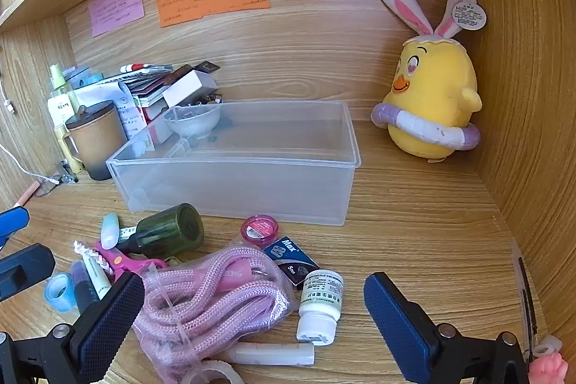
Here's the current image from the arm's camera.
the dark green bottle located at <170, 231>_width: 4.0 cm
the white pill bottle located at <322, 286> or the dark green bottle located at <170, 231> in front: the white pill bottle
the yellow plush chick located at <435, 77> depth (from camera): 22.7 cm
